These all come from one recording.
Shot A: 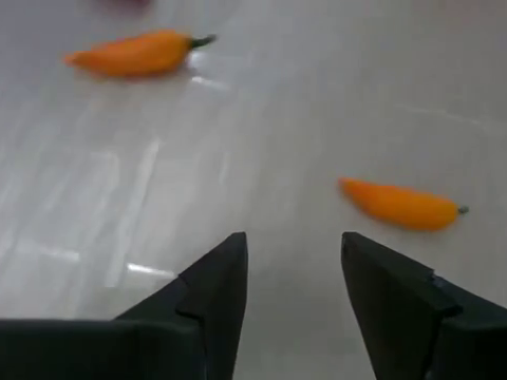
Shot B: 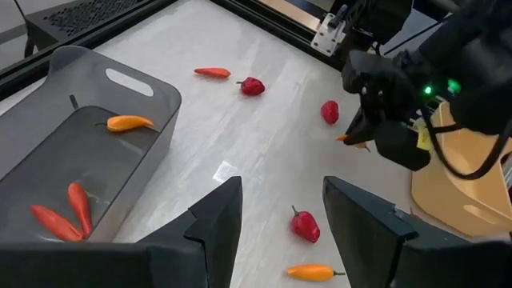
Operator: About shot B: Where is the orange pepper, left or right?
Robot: left
